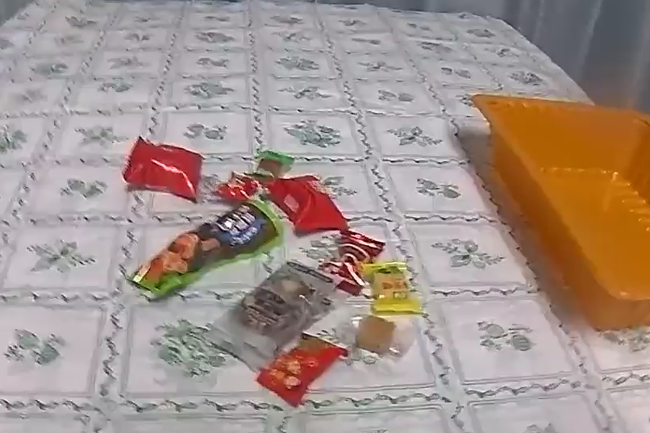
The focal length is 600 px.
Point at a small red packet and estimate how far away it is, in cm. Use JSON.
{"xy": [300, 368], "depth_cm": 34.3}
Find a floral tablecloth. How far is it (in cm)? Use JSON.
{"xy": [10, 359], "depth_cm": 34.0}
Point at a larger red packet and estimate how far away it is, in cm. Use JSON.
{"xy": [164, 169], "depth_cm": 46.2}
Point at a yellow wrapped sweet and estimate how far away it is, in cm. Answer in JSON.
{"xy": [390, 290], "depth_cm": 40.2}
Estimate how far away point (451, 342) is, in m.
0.383
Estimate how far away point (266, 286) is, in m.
0.379
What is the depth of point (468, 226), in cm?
47.8
